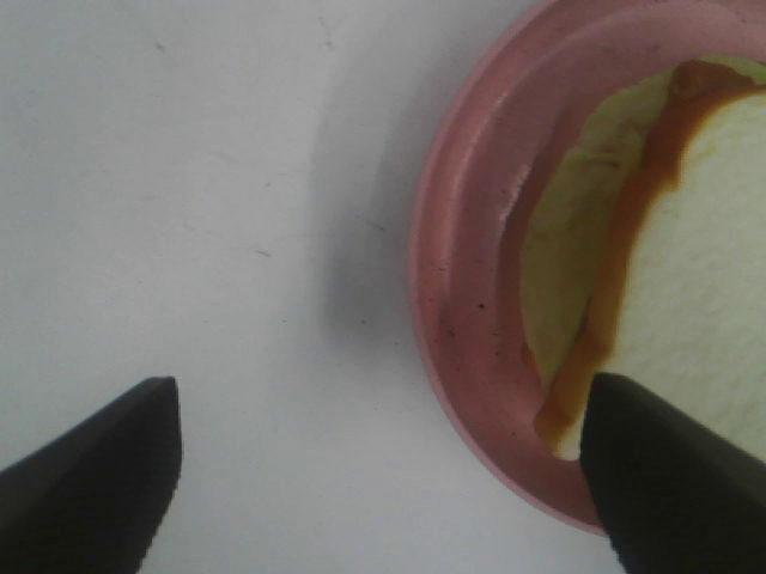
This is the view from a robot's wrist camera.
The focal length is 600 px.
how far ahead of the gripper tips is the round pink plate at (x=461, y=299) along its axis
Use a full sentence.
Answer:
Along the tool axis, the round pink plate at (x=461, y=299) sits beyond the tool tip by 10.9 centimetres.
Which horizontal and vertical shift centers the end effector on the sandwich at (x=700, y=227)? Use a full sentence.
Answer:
The planar move that aligns the end effector with the sandwich at (x=700, y=227) is 10.1 centimetres right and 1.5 centimetres up.
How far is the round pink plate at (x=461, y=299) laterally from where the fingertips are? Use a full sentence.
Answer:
In the left-right direction, the round pink plate at (x=461, y=299) is displaced from the claw by 3.3 centimetres right.
